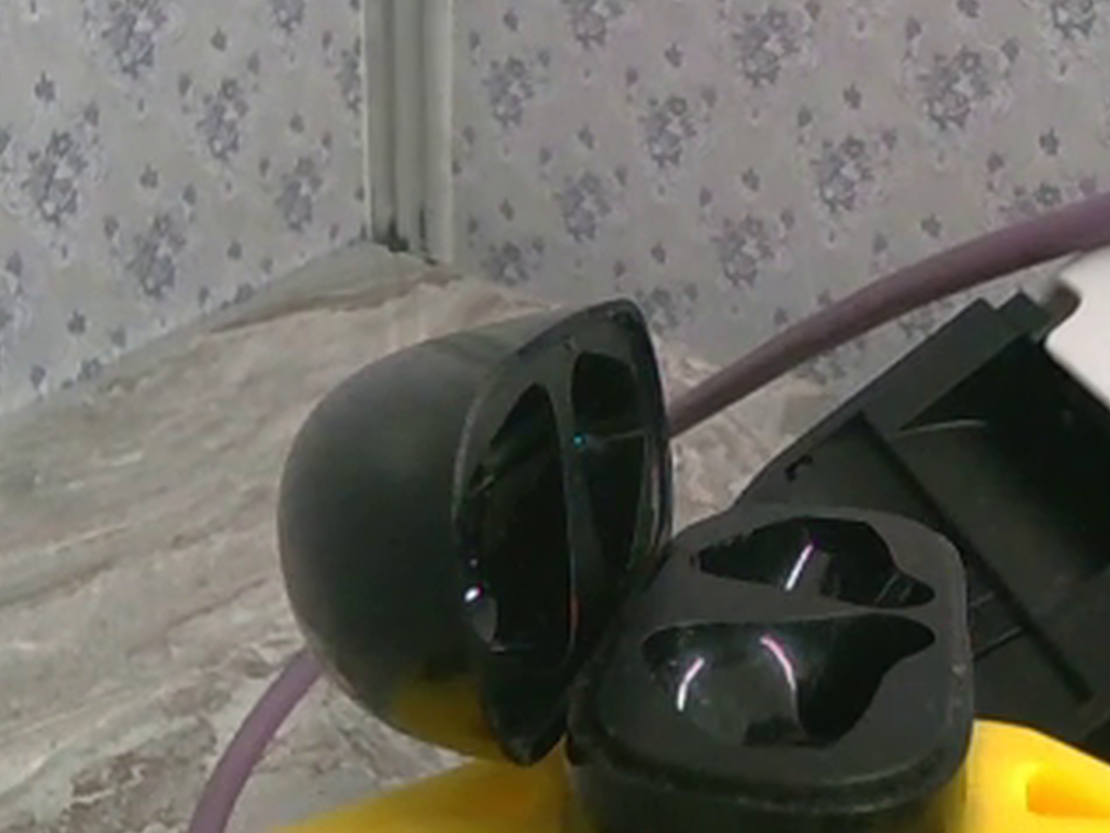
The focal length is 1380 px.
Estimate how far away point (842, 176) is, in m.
0.81
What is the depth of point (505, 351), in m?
0.07
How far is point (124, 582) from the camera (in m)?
0.57
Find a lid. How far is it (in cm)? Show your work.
Location: (474, 505)
Edges: (446, 336), (524, 760)
Size in the image = √((524 - 446)² + (760 - 336)²) = 431 px
Real size ≈ 2.2 cm
Depth = focal length · real size / size in the image = 1380 · 2.2 / 431 = 7.0 cm
